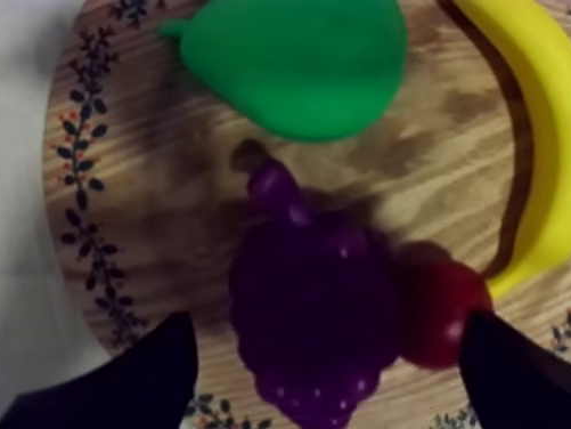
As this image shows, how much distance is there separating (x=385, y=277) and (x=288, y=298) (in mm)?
38

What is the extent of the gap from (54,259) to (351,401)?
0.537ft

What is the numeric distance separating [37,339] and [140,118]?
142mm

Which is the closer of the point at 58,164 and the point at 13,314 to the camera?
the point at 58,164

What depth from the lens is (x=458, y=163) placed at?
197 mm

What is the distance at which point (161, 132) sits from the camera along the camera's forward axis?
193 millimetres

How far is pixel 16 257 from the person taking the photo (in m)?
0.21

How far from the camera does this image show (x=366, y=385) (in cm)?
17.2

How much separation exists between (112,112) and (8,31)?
8.2 cm

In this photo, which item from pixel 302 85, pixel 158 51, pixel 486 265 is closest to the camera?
pixel 302 85

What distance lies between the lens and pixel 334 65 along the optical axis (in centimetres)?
13.9

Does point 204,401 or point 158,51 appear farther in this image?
point 204,401

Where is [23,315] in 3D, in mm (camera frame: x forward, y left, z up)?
(216, 151, -57)

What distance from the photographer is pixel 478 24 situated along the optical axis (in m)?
0.17

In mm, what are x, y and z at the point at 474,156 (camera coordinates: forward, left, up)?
(197, -90, 28)

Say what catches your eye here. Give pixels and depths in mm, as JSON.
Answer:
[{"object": "small red fruit", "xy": [440, 313], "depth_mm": 171}]

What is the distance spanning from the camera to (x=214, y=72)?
0.15m

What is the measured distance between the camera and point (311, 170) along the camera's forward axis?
199 millimetres
